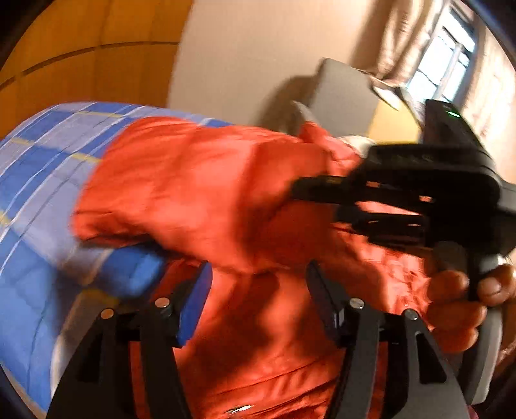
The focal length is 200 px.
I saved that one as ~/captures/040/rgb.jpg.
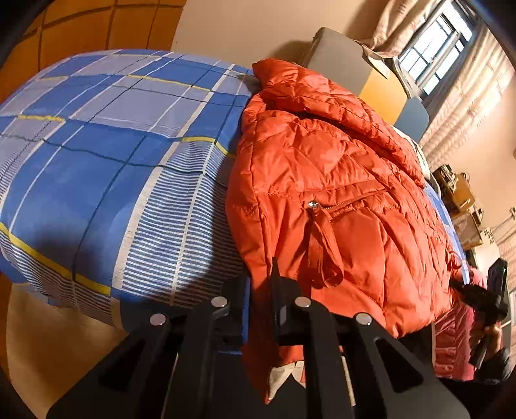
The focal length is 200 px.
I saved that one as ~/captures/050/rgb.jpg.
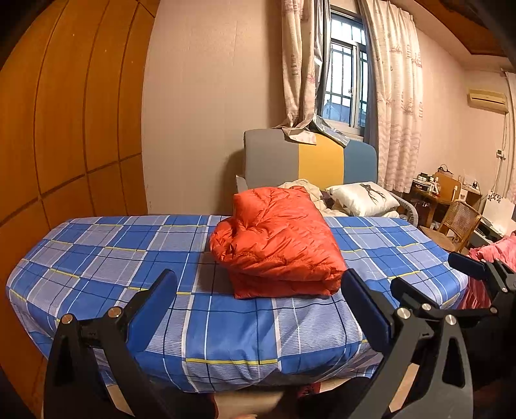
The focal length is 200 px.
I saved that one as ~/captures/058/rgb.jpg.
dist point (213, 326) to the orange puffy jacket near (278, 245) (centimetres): 19.9
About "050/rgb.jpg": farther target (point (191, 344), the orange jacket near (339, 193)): orange jacket near (339, 193)
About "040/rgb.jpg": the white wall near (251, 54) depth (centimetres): 99.0
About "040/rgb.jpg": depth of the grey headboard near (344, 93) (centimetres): 84.5
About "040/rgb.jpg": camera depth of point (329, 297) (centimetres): 8.0
